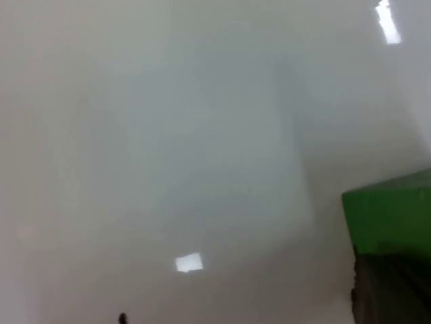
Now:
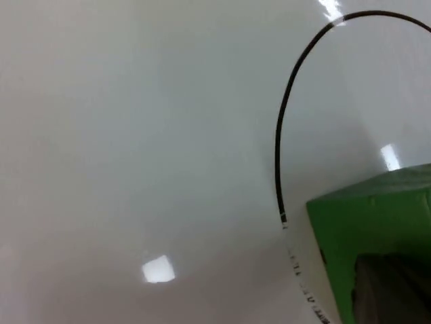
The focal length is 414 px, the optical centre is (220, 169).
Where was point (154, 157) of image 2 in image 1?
[347, 135]
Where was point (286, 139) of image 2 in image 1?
out of view
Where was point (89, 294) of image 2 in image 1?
[292, 248]
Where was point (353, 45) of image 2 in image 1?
out of view
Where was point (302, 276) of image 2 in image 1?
out of view
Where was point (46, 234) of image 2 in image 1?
[263, 190]
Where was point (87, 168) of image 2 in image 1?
[296, 137]
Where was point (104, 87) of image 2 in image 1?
[313, 67]
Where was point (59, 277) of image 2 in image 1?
[271, 229]
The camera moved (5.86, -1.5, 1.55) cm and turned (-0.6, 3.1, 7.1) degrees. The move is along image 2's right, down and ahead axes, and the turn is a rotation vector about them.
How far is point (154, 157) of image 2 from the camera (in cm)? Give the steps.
Match in image 1: (347, 135)
Lens distortion: small
With the camera's turn undone = (347, 135) rotated by (0.6, -3.1, -7.1) degrees = (318, 117)
Disparity in x = 318 - 154 = 164 px
Pixels from centre = 318 - 220 = 98 px
Depth = (focal length * move right - pixels from centre * move ahead) / disparity = (414 * 5.86 - 98 * 1.55) / 164 = (2426.04 - 151.9) / 164 = 2274.14 / 164 = 13.9 cm
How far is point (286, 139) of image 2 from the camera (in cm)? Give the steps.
Match in image 1: out of view, so can't triangulate
Estimated depth ≈ 16.2 cm
